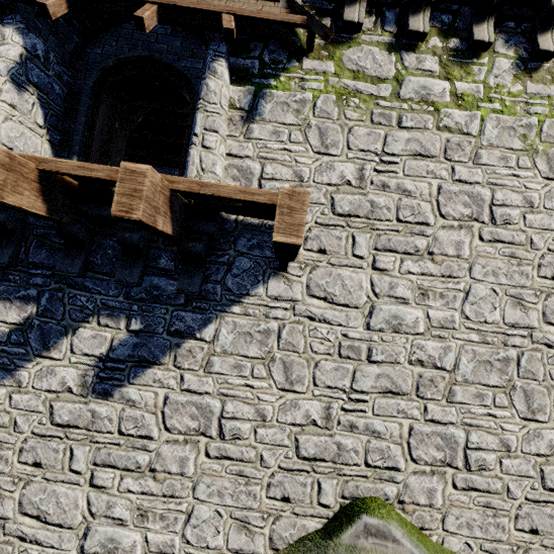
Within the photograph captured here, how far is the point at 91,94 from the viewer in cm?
597

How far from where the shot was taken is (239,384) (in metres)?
4.73

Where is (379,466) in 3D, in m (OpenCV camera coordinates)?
(1.46, 2.68, 4.65)

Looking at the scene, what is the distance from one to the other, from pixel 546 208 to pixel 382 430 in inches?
162

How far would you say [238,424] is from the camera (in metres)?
4.70

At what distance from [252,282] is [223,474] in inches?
108

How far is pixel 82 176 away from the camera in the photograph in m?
3.61

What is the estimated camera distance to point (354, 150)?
4.86 metres

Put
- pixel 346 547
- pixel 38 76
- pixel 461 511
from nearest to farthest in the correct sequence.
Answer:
pixel 346 547
pixel 461 511
pixel 38 76

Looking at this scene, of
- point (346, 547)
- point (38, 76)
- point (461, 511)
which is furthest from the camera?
point (38, 76)

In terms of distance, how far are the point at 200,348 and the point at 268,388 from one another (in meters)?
1.14

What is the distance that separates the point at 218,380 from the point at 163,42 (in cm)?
622

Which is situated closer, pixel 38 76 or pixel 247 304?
pixel 247 304

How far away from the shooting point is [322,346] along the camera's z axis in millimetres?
4736

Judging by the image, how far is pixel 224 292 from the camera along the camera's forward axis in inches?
188

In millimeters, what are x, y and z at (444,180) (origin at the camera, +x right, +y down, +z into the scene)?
(2548, -1476, 4820)

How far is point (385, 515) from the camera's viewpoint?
4344 mm

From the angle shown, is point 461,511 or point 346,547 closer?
point 346,547

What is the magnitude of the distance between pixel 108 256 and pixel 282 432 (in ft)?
11.8

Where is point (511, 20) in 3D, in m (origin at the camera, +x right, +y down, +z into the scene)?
(3.72, -4.07, 4.92)

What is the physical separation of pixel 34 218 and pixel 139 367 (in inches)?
107

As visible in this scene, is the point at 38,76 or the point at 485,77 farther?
the point at 38,76

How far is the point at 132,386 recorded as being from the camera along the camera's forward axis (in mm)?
4746
